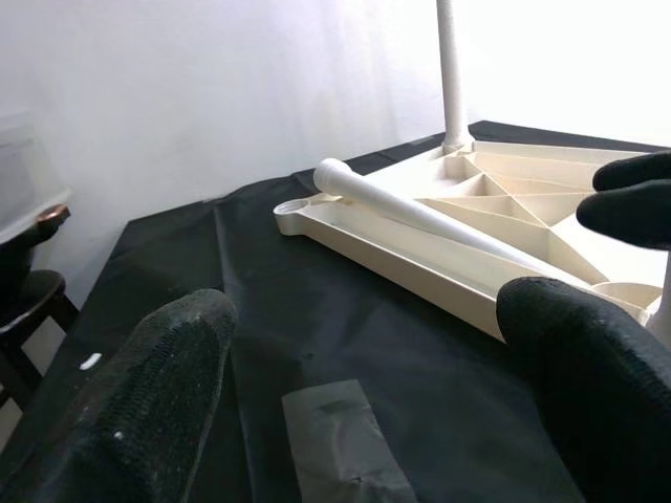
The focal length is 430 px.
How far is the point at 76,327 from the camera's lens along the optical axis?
44.3 cm

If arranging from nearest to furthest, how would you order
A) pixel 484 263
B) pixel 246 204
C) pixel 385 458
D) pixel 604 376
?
pixel 604 376, pixel 385 458, pixel 484 263, pixel 246 204

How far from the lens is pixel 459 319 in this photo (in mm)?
320

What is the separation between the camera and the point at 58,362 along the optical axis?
1.264 feet

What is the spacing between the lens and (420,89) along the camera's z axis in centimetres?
86.3

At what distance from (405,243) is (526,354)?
33.8 centimetres

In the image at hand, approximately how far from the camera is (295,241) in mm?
544

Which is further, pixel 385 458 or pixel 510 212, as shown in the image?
pixel 510 212

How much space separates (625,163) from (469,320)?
153 mm

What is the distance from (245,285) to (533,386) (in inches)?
15.57

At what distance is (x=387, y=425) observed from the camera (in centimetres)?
24.1

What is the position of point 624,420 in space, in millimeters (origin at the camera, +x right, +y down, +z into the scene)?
(41, 26, 62)

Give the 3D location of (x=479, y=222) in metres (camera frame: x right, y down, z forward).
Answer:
(0.133, -0.024, 0.410)

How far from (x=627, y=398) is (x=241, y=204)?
0.767 metres

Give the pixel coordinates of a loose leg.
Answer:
[418,204]

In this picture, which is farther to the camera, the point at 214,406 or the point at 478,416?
the point at 478,416

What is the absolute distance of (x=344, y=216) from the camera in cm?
52.0

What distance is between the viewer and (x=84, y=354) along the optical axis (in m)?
0.390
